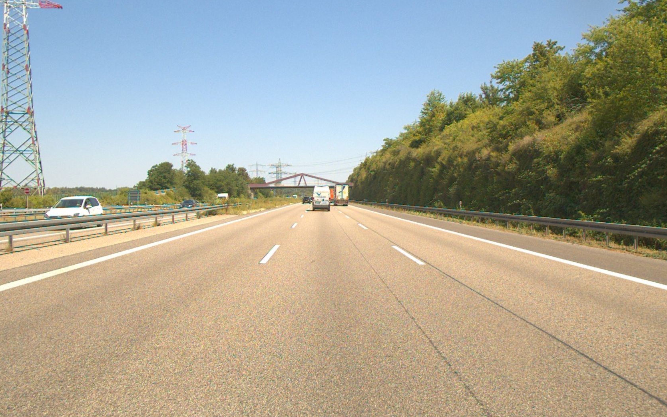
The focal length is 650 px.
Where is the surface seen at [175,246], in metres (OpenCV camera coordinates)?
(-4.81, 1.09, 19.66)

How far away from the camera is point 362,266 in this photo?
14.7m

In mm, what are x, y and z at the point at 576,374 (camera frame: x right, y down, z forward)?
(2155, 1394, 5755)

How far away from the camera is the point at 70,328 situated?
7.51 m

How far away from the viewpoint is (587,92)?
37975 millimetres

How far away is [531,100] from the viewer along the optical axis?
44.6m

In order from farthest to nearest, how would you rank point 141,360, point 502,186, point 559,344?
point 502,186, point 559,344, point 141,360

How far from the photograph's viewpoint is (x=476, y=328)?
779 cm

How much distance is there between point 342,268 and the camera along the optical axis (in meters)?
14.3

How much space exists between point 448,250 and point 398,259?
3.30 m

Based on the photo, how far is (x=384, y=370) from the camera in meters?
5.79

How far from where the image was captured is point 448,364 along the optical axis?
606 cm

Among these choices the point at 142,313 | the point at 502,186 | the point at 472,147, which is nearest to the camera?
the point at 142,313

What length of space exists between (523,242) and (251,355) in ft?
61.5

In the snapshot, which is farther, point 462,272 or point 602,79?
point 602,79

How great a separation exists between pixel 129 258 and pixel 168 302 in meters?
6.98

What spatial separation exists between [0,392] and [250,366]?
2.05 metres

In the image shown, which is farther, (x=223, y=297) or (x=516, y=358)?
(x=223, y=297)

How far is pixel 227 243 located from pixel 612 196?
16622 millimetres

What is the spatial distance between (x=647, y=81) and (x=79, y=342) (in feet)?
90.2

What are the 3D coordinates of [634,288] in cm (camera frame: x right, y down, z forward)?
(537, 135, 1156)

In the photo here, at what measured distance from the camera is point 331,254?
17.6 m

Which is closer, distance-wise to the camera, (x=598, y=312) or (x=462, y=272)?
(x=598, y=312)
